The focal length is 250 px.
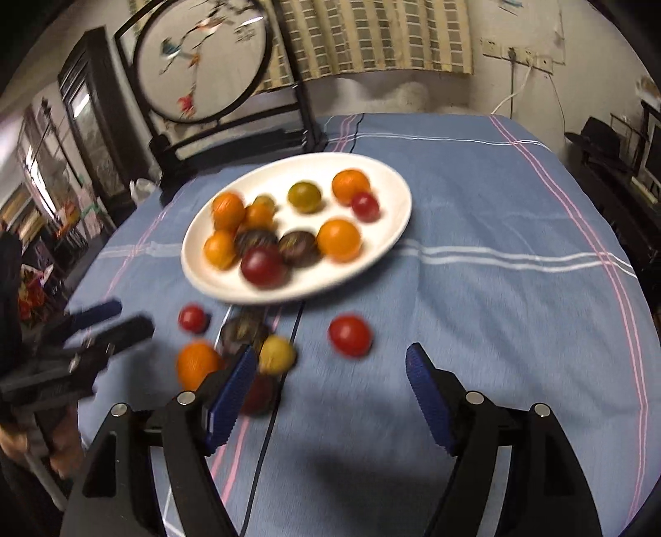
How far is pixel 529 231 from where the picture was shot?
0.21 meters

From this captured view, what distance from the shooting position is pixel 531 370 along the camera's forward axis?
132 mm

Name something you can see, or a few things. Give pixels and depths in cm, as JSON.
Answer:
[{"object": "dark red fruit", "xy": [260, 394], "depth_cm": 14.4}]

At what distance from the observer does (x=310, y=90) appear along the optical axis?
0.85 m

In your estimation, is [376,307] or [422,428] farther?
[376,307]

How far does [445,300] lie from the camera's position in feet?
0.61

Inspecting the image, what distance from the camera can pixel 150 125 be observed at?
0.37 meters

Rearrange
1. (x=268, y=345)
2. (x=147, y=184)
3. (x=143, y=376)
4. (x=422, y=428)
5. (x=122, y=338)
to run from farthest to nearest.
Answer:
(x=147, y=184) → (x=143, y=376) → (x=268, y=345) → (x=422, y=428) → (x=122, y=338)

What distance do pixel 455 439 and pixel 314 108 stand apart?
1.18 m

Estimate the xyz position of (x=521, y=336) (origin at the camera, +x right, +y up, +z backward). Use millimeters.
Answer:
(144, -42, -151)

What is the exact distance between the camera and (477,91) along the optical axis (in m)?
0.68

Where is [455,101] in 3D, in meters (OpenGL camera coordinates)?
(0.503, 0.731, -0.755)

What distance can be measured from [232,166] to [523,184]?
522 mm

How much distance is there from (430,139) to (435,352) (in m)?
0.40

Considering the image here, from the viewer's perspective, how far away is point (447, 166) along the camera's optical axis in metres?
0.32

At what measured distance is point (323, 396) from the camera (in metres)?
0.16

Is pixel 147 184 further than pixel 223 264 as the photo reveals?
Yes

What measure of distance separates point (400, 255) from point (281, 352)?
0.13 metres
